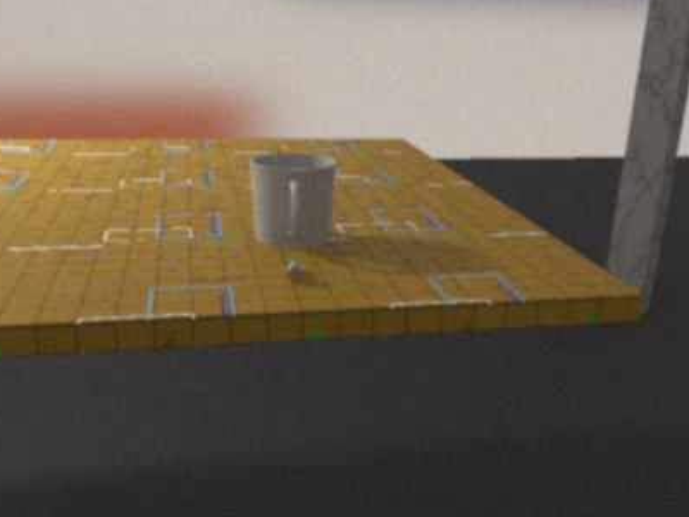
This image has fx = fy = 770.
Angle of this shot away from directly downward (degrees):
72
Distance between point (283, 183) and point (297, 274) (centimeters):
13
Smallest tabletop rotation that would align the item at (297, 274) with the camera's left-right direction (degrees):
77
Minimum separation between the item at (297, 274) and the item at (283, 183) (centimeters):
4
